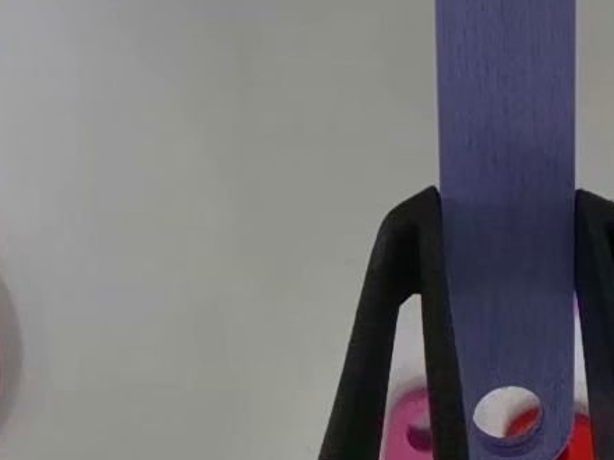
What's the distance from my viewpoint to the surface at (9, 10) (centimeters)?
19.7
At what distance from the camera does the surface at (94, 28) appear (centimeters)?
19.6
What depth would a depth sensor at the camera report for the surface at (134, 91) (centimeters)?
19.8
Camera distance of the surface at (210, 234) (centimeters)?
20.3
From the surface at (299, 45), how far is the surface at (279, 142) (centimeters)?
2.1
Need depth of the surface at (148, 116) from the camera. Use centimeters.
19.9
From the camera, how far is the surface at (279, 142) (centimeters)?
19.7
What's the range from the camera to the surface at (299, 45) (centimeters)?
19.2
